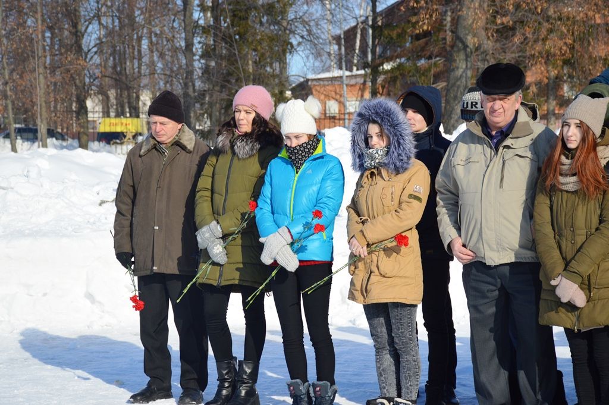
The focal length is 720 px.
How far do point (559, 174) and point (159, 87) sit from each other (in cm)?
2130

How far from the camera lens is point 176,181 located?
15.3 ft

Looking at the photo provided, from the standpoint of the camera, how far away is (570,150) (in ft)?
11.3

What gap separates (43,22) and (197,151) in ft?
73.2

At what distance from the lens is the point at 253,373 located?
14.1 ft

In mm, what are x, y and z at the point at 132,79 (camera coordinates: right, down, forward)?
(-5910, -4241, 24672)

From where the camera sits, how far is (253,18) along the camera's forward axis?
16984mm

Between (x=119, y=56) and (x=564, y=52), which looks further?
(x=119, y=56)

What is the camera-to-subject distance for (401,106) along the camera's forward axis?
4.44 meters

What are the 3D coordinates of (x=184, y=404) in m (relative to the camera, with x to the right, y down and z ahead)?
(-0.74, 1.24, 4.40)

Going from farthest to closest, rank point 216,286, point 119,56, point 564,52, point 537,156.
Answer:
1. point 119,56
2. point 564,52
3. point 216,286
4. point 537,156

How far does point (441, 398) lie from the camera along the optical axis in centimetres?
413

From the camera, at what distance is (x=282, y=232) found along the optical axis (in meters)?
3.99

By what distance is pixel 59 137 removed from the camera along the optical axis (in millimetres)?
31828

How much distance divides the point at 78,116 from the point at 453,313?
2261 cm

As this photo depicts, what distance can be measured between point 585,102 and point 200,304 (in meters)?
2.63

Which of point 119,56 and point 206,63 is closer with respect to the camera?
point 206,63

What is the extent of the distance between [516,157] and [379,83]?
50.9 feet

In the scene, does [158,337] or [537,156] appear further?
[158,337]

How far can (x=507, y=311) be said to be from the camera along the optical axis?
383 cm

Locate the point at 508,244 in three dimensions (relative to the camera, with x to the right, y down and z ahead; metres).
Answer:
(1.03, 0.21, 3.63)

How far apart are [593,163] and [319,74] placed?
2099 centimetres

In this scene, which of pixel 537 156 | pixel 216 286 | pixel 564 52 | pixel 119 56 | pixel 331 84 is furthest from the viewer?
pixel 119 56
